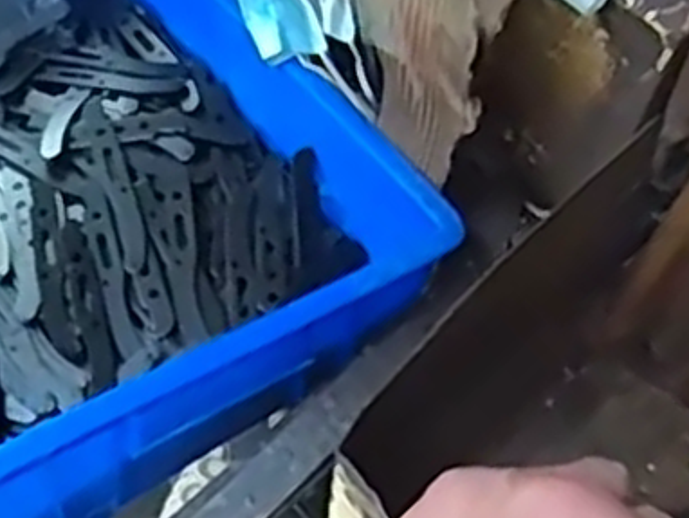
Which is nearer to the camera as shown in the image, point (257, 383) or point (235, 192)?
point (257, 383)

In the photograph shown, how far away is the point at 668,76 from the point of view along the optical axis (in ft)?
1.754

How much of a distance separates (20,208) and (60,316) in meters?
0.082

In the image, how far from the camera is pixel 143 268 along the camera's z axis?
0.658 m

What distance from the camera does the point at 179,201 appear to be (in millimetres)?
678

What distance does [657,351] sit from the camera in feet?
2.135

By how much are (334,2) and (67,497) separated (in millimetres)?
303

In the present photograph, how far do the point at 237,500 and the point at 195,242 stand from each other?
16.0 cm

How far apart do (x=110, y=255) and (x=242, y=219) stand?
0.081 m

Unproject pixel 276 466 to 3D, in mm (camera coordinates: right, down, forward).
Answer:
(-35, 107, 592)

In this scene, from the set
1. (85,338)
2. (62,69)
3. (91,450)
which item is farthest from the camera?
(62,69)

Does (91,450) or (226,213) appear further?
(226,213)

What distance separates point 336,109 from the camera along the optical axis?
0.655 meters

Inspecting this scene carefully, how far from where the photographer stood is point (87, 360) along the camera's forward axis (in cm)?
62.6

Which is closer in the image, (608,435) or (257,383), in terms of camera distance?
(257,383)

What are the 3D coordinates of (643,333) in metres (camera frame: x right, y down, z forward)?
(0.167, 0.041, 0.642)

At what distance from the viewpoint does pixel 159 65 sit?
0.730 m

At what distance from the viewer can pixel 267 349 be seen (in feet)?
1.839

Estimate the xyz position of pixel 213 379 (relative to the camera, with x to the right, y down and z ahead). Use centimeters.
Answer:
(-6.3, 5.8, 55.0)

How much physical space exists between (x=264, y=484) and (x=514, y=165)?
9.06 inches

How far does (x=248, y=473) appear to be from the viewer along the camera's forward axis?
0.593 meters

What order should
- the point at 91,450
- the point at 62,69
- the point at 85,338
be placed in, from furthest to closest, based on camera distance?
the point at 62,69 → the point at 85,338 → the point at 91,450

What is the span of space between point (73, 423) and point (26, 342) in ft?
0.408
